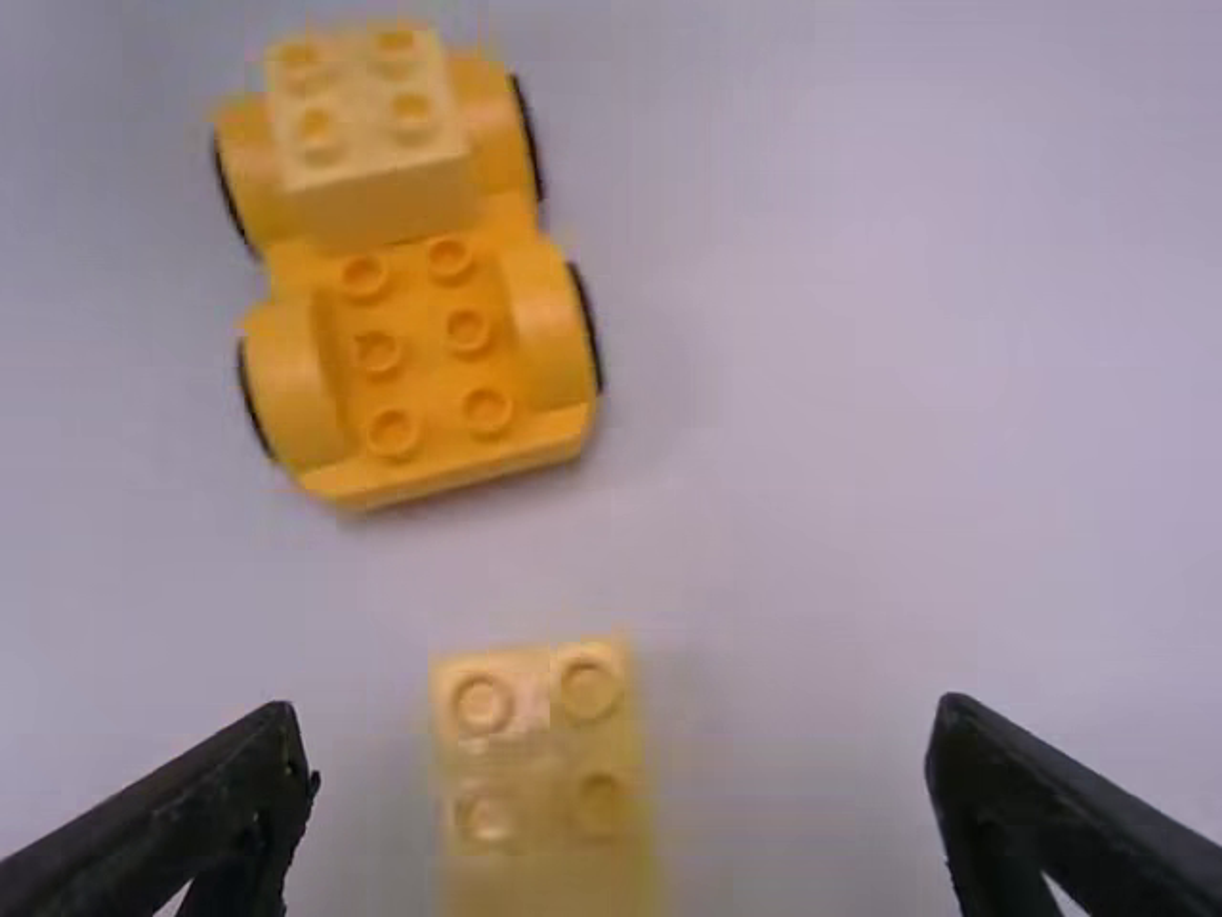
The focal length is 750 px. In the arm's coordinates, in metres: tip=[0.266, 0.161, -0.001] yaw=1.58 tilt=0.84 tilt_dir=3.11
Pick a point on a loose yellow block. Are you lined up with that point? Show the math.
Loose yellow block: at (548, 782)
Where the gripper would land, going straight down: (613, 746)
Error right in the image ~ -0.010 m
Error up in the image ~ -0.005 m
Image right, in the arm's axes = (cos(yaw), sin(yaw)) = (cos(1.58), sin(1.58)) = (-0.009, 1.000)
Image up, in the arm's axes = (-sin(yaw), cos(yaw)) = (-1.000, -0.009)
Move = error right * image right + error up * image up = -0.010 * (-0.009, 1.000) + (-0.005) * (-1.000, -0.009) = (0.005, -0.010) m
New position = tip + move = (0.266, 0.161) + (0.005, -0.010) = (0.271, 0.151) m
Distance to move = sqrt(0.005**2 + (-0.010)**2) = 0.011 m
Lined up (within 0.02 m)? 0.011 < 0.02, so yes
